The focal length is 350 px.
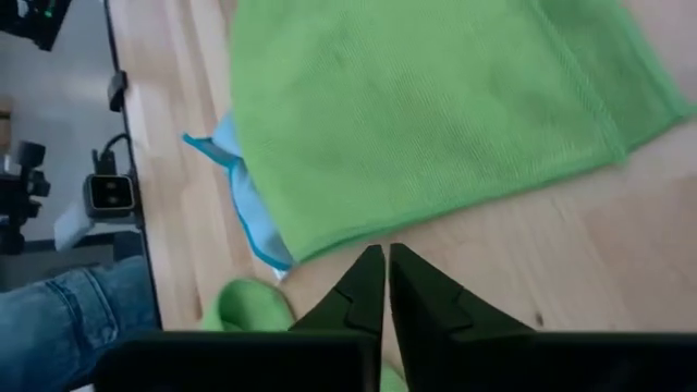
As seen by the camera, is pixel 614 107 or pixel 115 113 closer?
pixel 614 107

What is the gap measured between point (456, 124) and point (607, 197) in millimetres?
72

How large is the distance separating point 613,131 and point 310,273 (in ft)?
0.634

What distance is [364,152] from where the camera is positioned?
0.192m

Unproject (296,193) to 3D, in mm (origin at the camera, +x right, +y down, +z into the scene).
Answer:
(-30, -3, 200)

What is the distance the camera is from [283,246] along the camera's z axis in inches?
9.23

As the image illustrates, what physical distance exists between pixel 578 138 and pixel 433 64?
0.075 m

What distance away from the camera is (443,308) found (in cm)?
6.5

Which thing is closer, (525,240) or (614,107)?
(614,107)

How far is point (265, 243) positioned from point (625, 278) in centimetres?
19.1

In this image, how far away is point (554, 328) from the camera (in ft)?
0.525

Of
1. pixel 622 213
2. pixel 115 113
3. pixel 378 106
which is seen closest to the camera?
pixel 622 213

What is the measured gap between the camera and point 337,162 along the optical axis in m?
0.196

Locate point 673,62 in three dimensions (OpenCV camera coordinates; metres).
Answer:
(0.128, -0.053, 0.138)

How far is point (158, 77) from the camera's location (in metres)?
0.410

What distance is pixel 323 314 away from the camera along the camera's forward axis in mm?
63

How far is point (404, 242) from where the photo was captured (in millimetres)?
208
